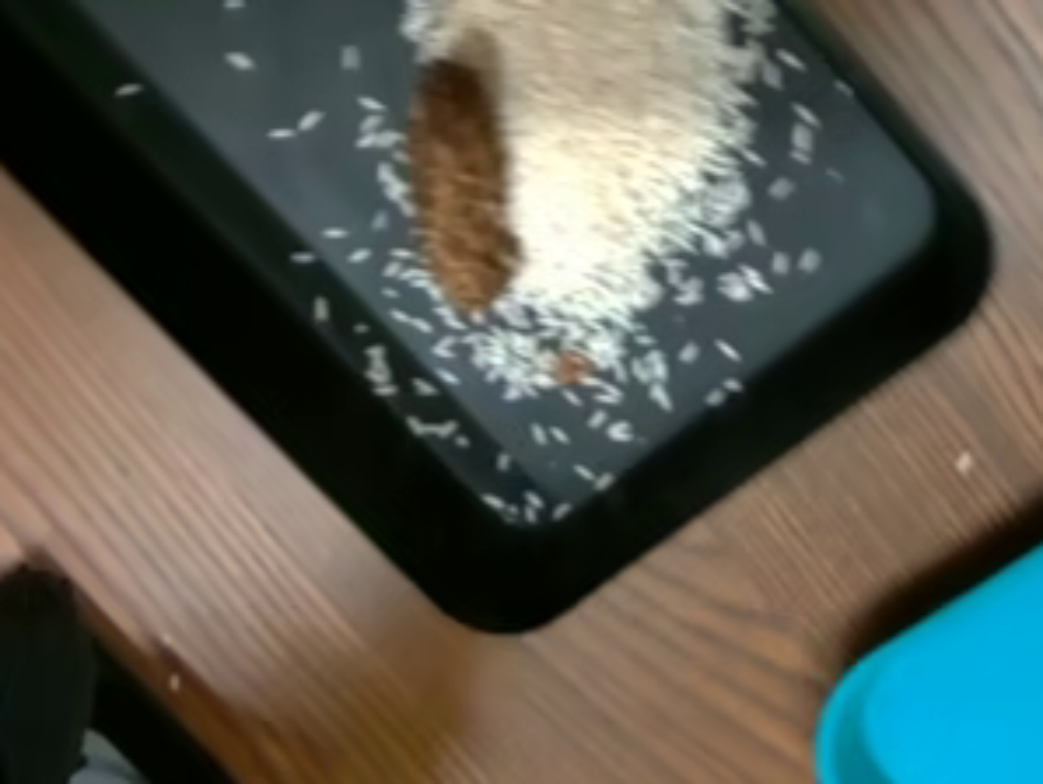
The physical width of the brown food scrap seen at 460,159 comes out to 2.4 cm.
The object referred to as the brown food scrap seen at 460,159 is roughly 6.8 cm long.
